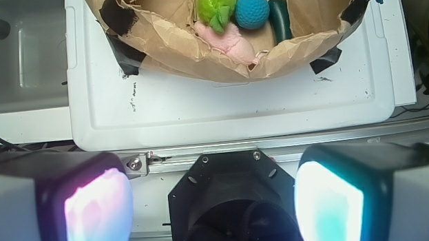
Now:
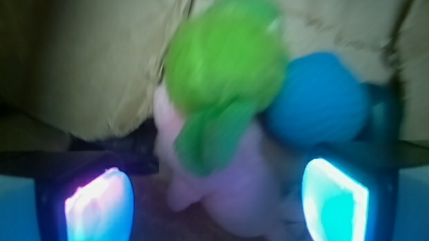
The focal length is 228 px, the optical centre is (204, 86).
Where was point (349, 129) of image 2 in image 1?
[263, 10]
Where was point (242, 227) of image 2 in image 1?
[242, 56]
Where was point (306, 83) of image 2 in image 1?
[244, 1]
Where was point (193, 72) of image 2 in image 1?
[208, 2]
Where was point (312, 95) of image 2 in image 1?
[247, 3]
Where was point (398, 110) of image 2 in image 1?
[283, 3]
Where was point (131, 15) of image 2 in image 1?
[171, 6]
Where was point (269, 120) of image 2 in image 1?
[237, 19]
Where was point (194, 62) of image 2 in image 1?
out of view
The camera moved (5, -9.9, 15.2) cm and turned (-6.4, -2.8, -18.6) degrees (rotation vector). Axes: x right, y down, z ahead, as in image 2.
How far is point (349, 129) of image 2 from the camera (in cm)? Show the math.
In image 1: (263, 10)
Lens distortion: too large to triangulate
Estimated depth ≈ 8.2 cm
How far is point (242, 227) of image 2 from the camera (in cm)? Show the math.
In image 1: (242, 56)
Lens distortion: too large to triangulate
Estimated depth ≈ 8.9 cm
